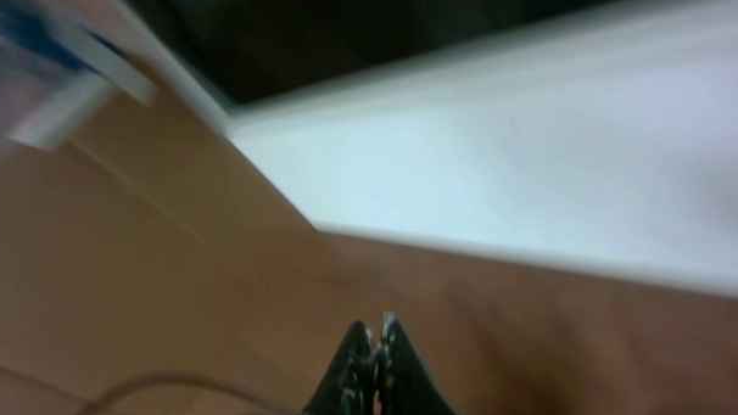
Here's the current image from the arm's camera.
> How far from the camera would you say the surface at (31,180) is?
61.7 centimetres
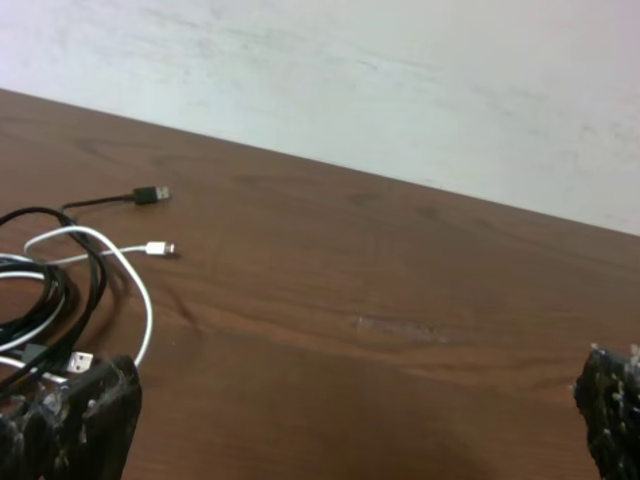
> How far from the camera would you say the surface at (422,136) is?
58.4 centimetres
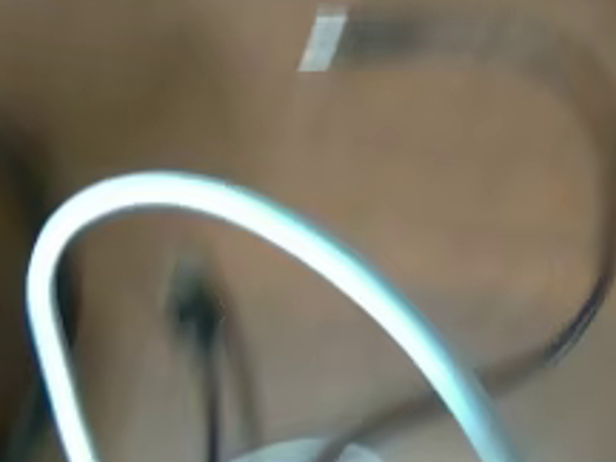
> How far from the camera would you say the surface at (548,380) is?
34.1 centimetres
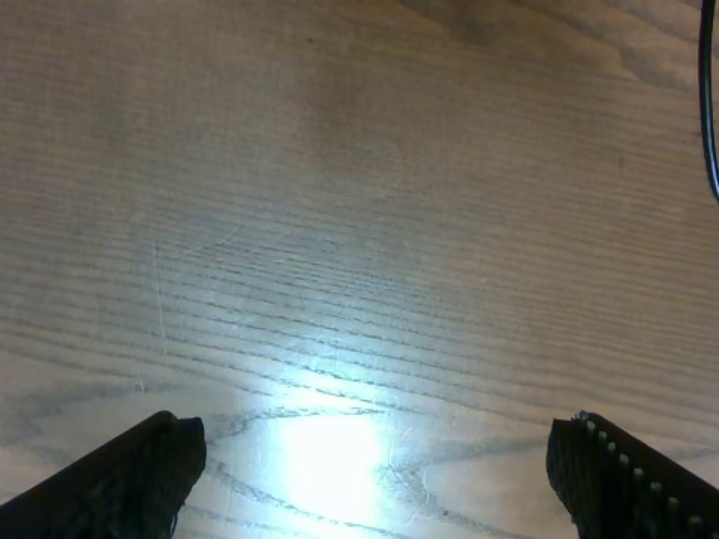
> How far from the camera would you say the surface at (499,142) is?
21.9 centimetres
